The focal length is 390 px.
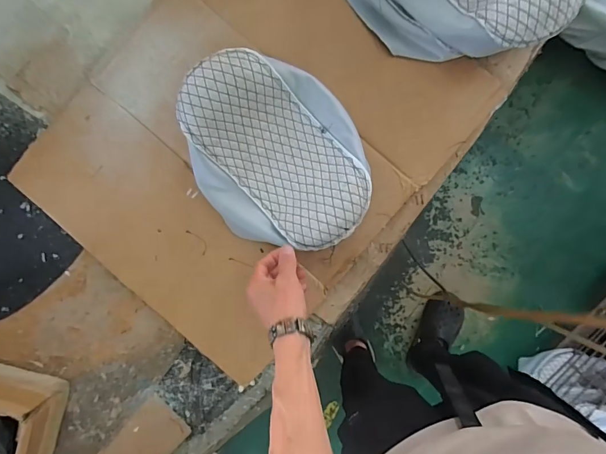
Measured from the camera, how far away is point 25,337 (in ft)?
1.947

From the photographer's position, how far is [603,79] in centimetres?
135.1

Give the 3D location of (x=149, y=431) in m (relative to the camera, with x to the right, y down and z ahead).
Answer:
(-0.239, 0.319, 0.608)

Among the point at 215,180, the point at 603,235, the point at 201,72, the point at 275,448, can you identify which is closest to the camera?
the point at 275,448

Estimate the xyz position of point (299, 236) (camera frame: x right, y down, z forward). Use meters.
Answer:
(-0.005, 0.013, 0.554)

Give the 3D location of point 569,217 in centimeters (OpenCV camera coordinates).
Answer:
(89.8, -3.2, 134.1)

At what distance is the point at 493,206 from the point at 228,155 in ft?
3.588

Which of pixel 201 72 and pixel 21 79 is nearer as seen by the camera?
pixel 201 72

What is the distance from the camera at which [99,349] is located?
0.605 metres

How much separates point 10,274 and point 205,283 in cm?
30.1

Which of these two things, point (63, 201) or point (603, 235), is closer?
point (63, 201)

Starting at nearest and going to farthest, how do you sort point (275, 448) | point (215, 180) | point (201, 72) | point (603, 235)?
point (275, 448)
point (201, 72)
point (215, 180)
point (603, 235)

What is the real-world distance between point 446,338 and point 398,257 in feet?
0.958

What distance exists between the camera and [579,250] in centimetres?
132.5

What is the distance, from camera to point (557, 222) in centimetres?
134.2

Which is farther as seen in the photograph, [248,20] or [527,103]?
[527,103]

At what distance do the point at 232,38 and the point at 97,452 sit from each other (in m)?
0.677

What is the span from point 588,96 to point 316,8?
1209mm

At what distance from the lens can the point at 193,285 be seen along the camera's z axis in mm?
608

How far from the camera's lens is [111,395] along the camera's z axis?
1.969ft

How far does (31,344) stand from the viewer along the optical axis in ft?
1.942

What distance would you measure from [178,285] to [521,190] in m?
1.227

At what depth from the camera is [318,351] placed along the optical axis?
64.3 centimetres
